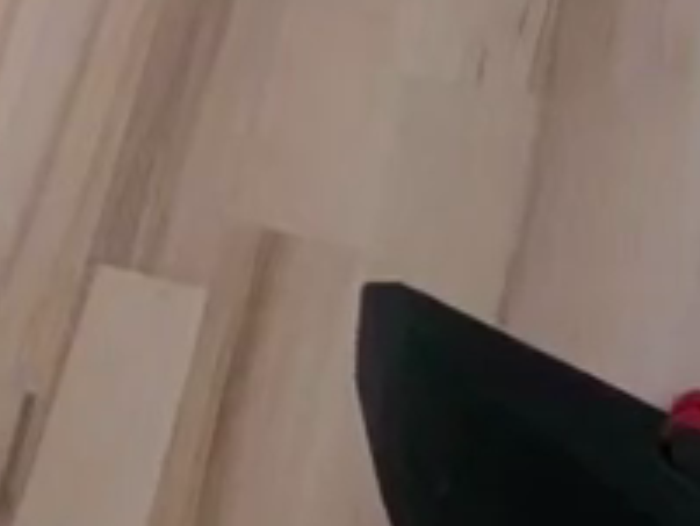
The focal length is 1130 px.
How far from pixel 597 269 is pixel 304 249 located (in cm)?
9.2

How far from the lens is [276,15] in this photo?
0.417 m

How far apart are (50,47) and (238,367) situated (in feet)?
0.470

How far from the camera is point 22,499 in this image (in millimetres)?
375

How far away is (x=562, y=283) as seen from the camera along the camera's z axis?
1.276 ft

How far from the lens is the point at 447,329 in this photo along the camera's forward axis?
9.8 cm

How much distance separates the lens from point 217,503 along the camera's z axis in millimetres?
373

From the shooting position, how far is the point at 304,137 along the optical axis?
1.328 ft

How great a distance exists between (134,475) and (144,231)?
84mm

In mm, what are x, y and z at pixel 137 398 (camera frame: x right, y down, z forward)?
(-72, 46, 383)

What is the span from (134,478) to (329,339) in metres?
0.079

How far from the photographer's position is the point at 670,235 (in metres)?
0.392

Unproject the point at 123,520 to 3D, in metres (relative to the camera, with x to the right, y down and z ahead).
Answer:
(-0.074, 0.085, 0.373)

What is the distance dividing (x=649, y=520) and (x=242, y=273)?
1.072ft

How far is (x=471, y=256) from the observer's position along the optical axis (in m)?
0.391

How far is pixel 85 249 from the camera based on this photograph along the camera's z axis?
397mm

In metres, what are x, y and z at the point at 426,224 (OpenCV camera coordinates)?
(0.023, -0.013, 0.395)
